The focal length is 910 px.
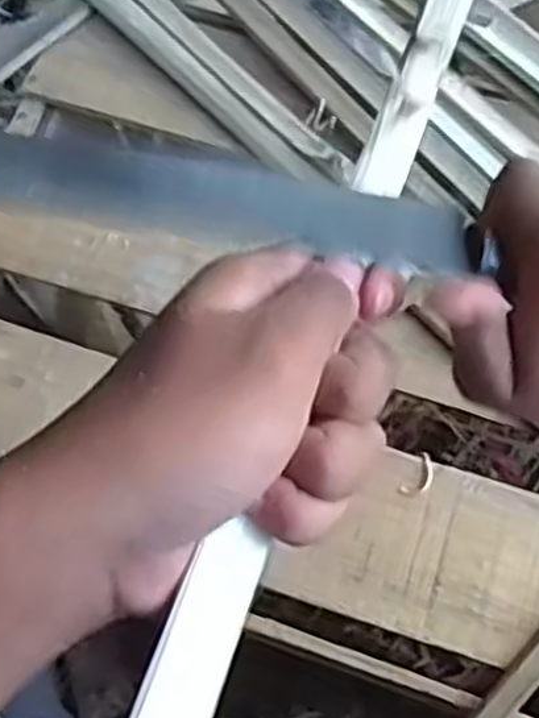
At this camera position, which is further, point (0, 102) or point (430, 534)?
point (0, 102)

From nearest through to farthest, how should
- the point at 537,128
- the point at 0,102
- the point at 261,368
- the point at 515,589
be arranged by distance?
the point at 261,368 → the point at 515,589 → the point at 537,128 → the point at 0,102

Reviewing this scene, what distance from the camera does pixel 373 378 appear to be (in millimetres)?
275

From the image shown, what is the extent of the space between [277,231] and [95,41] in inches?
14.97

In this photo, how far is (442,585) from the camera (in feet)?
1.552

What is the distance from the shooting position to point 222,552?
0.261m

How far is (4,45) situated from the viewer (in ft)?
2.008

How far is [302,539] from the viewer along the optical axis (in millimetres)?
260

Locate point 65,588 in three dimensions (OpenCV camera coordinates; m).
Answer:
(-0.054, 0.060, 0.250)

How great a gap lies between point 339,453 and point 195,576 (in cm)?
5.2

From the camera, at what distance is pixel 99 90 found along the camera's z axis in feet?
1.995

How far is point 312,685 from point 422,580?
34.8 cm

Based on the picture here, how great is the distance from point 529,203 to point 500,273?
0.084ft

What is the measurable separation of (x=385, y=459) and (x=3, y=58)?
368 mm

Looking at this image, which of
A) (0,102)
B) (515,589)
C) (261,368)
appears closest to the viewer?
(261,368)

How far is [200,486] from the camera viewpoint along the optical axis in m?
0.242

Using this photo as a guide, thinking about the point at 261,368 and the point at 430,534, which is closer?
the point at 261,368

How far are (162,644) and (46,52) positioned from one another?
18.60 inches

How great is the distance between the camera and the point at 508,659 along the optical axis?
45.6cm

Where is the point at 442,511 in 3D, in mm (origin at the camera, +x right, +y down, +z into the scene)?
(93, 82, 487)

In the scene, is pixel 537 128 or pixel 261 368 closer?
pixel 261 368

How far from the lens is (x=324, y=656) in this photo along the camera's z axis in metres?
0.483

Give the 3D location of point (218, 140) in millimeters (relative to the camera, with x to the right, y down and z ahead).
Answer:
(-32, -141, 582)
